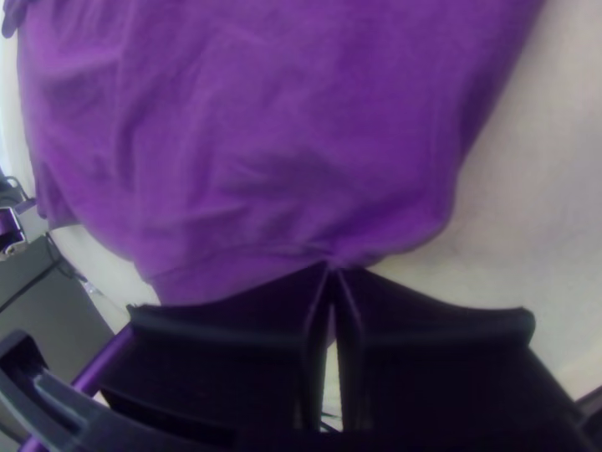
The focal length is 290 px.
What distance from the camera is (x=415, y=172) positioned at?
93mm

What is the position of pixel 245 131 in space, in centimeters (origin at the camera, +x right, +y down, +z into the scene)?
(-2.2, -3.6, 10.7)

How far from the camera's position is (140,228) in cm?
15.8

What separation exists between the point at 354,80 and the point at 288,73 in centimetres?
2.4

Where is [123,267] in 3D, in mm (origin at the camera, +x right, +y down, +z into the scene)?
(-181, 47, 250)

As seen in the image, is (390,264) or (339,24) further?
(390,264)

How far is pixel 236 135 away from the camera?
4.32 inches

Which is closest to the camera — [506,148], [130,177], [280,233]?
[506,148]

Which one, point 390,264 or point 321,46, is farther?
point 390,264

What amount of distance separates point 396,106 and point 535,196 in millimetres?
62

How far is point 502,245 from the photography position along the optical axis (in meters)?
0.093

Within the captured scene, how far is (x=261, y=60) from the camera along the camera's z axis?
0.302 feet

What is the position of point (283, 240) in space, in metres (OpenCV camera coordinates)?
(-0.008, 0.007, 0.128)

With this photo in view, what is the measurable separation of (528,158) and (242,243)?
128 mm

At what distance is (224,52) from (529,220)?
0.451ft

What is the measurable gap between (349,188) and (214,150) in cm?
6.1

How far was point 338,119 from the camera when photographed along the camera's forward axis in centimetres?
9.2

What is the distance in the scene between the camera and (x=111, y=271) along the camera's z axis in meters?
0.277

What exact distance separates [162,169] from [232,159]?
0.169ft

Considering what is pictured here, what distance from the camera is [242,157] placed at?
11.3cm

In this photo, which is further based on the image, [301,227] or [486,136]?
[301,227]

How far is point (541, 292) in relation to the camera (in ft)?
0.311

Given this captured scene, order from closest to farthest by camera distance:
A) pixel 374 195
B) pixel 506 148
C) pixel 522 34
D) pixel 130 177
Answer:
pixel 522 34 → pixel 506 148 → pixel 374 195 → pixel 130 177
